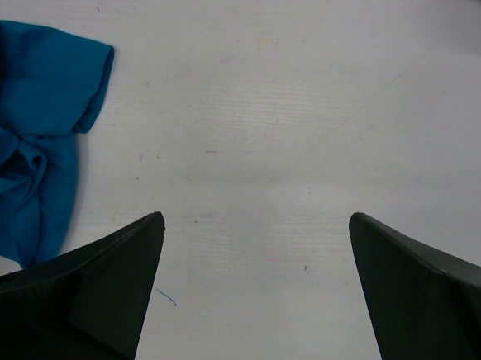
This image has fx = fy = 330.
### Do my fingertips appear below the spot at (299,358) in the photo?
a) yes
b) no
b

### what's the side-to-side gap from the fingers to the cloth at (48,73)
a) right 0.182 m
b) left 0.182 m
b

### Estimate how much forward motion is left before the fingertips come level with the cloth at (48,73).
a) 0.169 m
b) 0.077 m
a

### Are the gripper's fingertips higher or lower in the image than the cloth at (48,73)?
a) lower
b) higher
a

